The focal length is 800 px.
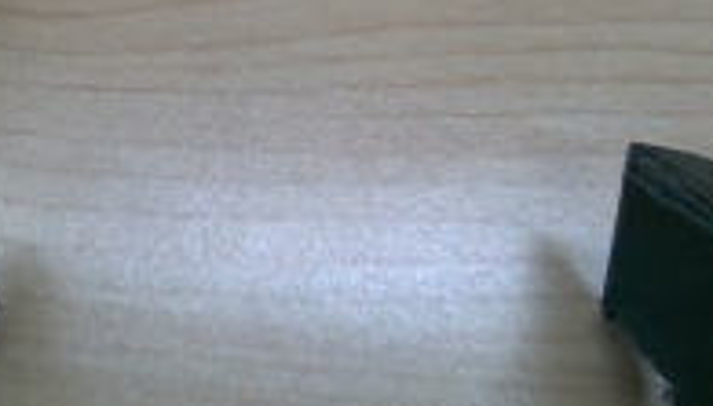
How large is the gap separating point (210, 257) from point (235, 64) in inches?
1.14

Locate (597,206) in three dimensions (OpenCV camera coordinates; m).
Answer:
(0.032, 0.000, 0.114)

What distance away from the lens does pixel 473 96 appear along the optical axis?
0.117 m

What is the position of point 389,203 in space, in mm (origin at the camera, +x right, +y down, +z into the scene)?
(4, 0, 109)

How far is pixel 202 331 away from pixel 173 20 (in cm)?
4.6

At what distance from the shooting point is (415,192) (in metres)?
0.110

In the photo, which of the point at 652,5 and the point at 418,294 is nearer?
the point at 418,294

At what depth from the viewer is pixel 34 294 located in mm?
97

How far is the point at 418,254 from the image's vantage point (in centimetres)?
10.8

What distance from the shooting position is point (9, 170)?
0.335 feet

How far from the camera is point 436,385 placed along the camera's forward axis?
0.102 meters

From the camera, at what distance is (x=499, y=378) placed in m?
0.103

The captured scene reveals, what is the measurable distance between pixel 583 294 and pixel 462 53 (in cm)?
3.7

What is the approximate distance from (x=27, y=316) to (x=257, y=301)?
29 millimetres

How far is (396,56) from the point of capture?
0.117 m

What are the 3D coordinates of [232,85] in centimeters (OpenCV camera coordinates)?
(-1.8, -1.7, 11.1)

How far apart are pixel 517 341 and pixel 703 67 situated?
52mm

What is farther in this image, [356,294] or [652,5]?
[652,5]

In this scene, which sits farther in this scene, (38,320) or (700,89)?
(700,89)

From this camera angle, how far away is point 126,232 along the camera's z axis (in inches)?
4.02
